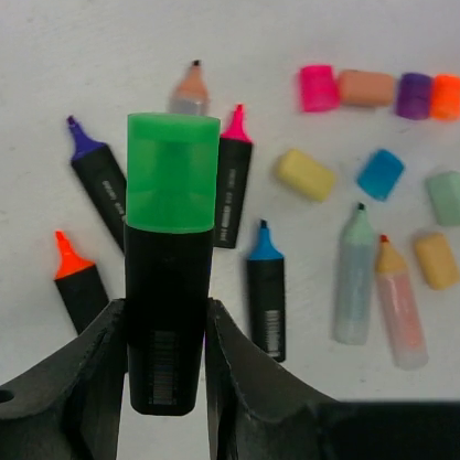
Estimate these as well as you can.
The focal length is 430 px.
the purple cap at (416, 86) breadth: 2.3cm
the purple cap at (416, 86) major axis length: 3.3cm
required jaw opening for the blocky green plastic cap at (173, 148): 2.4cm
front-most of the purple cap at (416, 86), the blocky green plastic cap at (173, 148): the blocky green plastic cap
